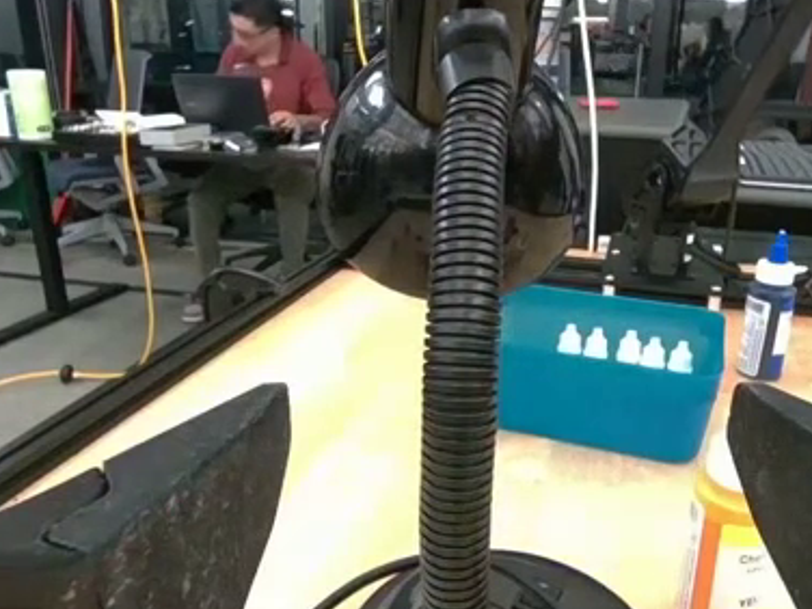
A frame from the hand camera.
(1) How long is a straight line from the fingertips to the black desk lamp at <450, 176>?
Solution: About 0.103 m.
